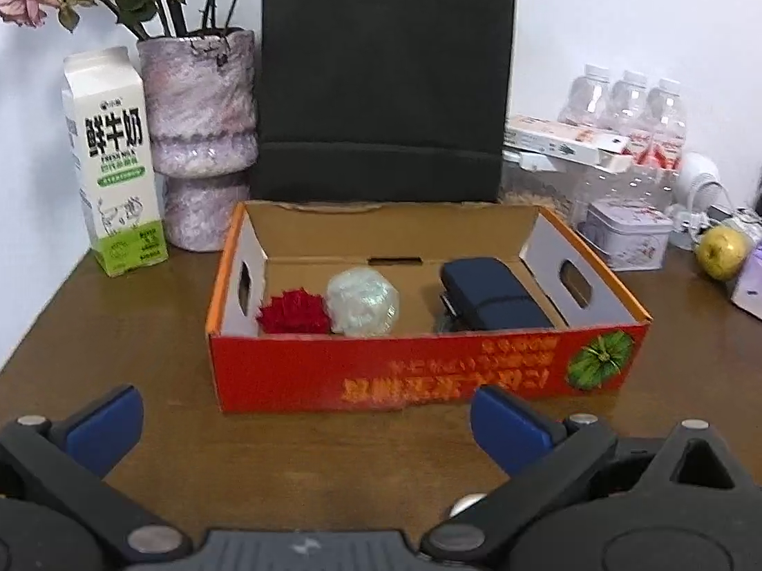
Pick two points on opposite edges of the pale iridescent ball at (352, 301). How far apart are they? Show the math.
Real size ~ 5.9 cm
Edges: (325, 303), (399, 300)
Size in pixels = sqrt((399 - 325)**2 + (303 - 300)**2) = 74 px
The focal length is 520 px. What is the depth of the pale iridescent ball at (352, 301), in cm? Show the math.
Depth = focal length * real size / size in pixels = 520 * 5.9 / 74 = 41.5 cm
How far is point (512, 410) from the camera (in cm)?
11.4
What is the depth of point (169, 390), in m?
0.381
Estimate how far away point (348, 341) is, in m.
0.323
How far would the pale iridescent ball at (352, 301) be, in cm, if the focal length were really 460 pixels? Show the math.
Depth = focal length * real size / size in pixels = 460 * 5.9 / 74 = 36.7 cm
